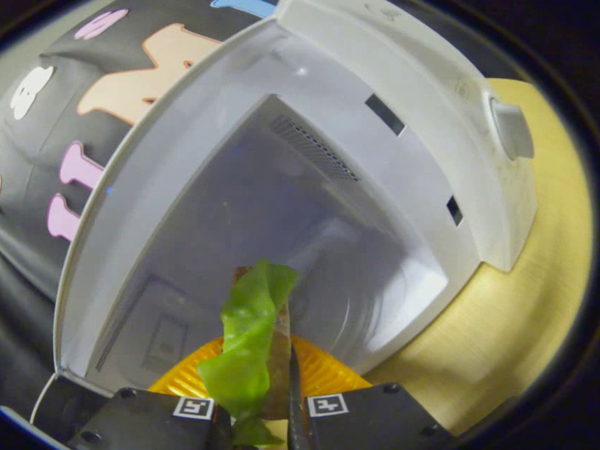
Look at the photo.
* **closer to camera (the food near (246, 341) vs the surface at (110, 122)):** The food near (246, 341).
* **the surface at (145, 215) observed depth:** 7.6 centimeters.
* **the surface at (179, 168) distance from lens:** 7.5 centimeters.
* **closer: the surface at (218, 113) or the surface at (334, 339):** The surface at (218, 113).
